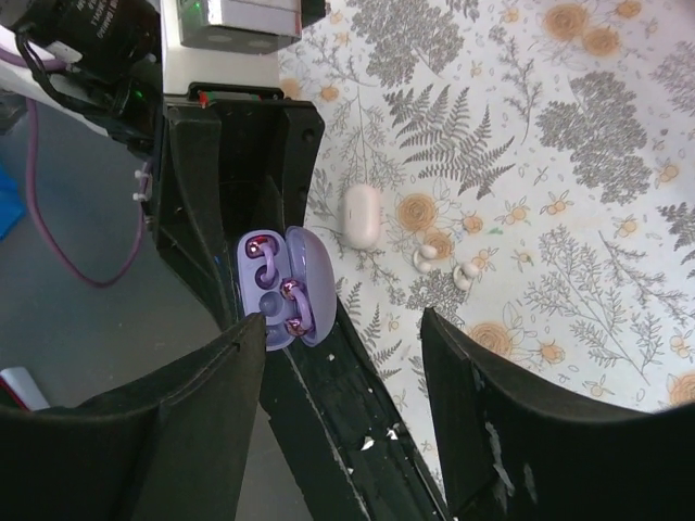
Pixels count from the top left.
> how far away is the spot at x=365, y=415 from the camera in this shot
0.429 m.
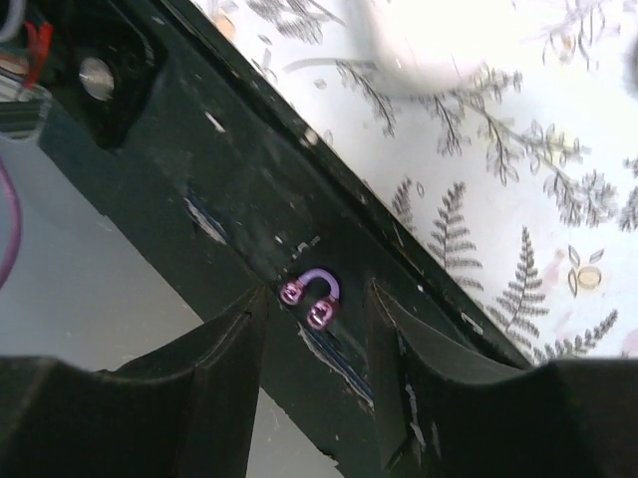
> how far away is the spot at x=90, y=124 from the camera in this shot
0.215 m.
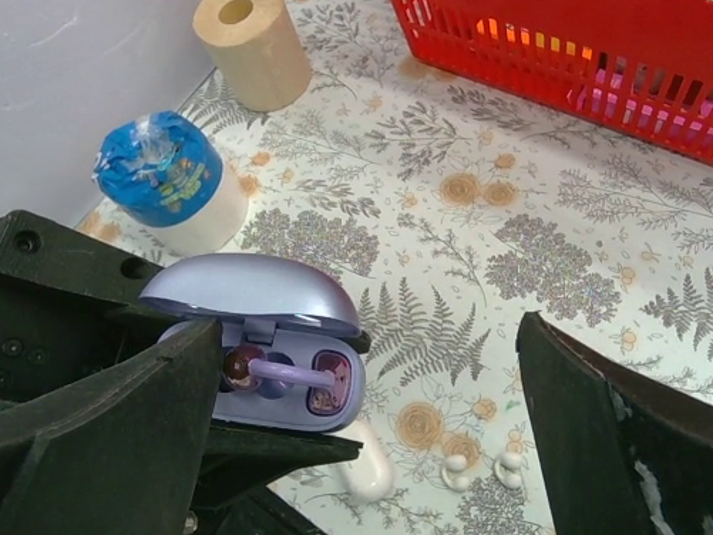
> how far away is the spot at x=239, y=337 from the camera in this shot
0.165 m.
